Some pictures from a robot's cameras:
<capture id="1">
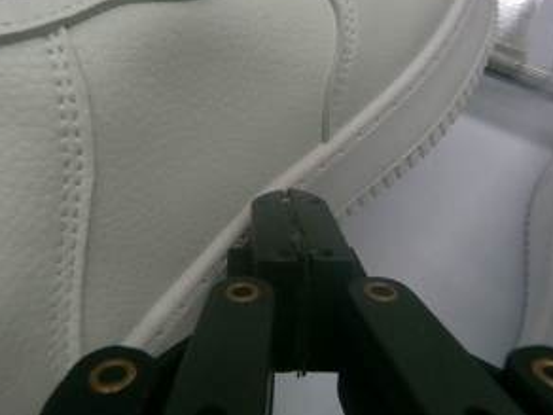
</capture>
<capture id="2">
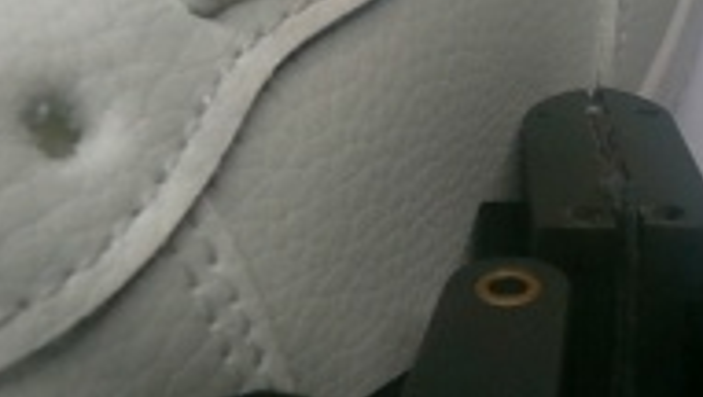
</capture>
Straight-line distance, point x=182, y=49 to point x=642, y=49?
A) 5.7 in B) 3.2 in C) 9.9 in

B

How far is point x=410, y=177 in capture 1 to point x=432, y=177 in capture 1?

0.5 in

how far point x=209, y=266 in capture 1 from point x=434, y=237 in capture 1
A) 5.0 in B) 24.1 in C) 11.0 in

A

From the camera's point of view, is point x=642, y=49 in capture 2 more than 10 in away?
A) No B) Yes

A

